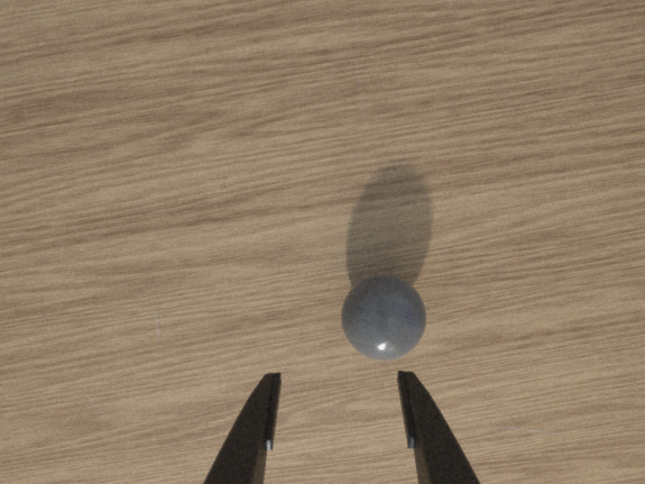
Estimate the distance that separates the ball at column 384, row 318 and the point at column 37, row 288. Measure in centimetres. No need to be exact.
~18 centimetres
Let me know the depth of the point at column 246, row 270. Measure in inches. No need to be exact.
~11 inches
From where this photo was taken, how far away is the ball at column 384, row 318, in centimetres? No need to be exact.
~24 centimetres
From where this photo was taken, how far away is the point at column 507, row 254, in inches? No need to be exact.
~11 inches
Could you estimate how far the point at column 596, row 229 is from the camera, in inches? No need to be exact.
~11 inches
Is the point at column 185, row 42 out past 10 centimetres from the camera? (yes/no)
yes
